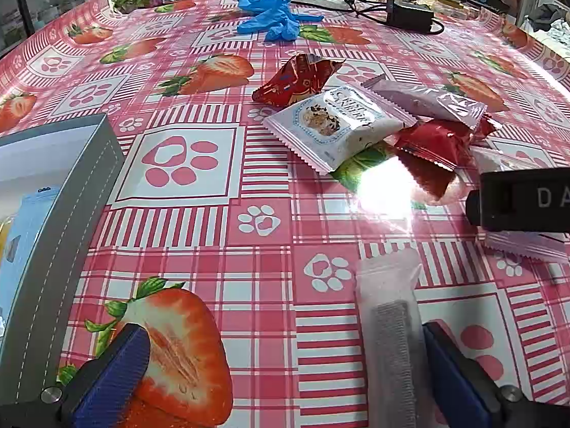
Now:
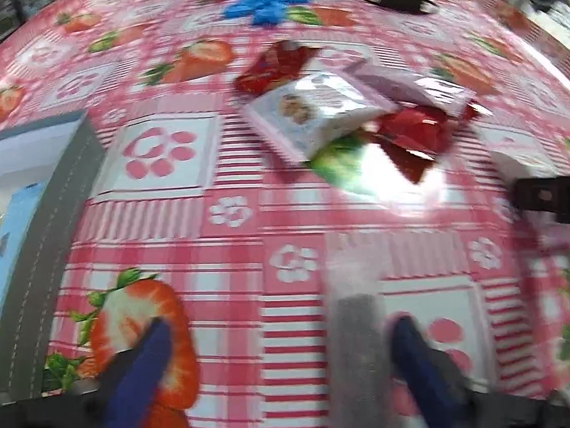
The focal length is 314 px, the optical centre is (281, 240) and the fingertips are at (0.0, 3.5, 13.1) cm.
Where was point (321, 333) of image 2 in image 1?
[357, 342]
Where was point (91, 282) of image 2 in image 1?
[109, 291]
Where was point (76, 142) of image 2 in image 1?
[94, 147]
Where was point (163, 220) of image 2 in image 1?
[187, 228]
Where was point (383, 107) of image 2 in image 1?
[403, 121]
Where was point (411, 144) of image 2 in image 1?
[433, 156]
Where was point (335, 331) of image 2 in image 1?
[371, 339]
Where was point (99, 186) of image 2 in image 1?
[117, 193]
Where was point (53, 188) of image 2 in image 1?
[69, 192]
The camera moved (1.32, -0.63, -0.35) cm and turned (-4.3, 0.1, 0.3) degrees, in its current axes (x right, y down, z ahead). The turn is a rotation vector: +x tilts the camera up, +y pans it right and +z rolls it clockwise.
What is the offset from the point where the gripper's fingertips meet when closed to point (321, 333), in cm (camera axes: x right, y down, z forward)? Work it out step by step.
Match in image 1: (357, 342)
Lens distortion: too large to triangulate
Depth by eye: about 11.9 cm
Right of the camera = (x - centre x) * depth / focal length = (321 - 281) * 11.9 / 314 = 1.5 cm
Down from the camera = (y - centre y) * depth / focal length = (333 - 240) * 11.9 / 314 = 3.5 cm
From the fingertips = (right, down, depth) - fingertips = (1.5, 3.5, 11.9) - (0.0, 3.5, 13.1) = (1.5, 0.0, -1.2) cm
Between the fingers? yes
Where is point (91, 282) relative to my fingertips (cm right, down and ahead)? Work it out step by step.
Match in image 1: (109, 291)
Lens distortion: too large to triangulate
Depth by eye: about 12.9 cm
Right of the camera: about -9.1 cm
Down from the camera: about 2.0 cm
From the fingertips = (right, down, depth) - fingertips = (-9.1, 2.0, 12.9) - (0.0, 3.5, 13.1) = (-9.1, -1.5, -0.2) cm
Between the fingers? no
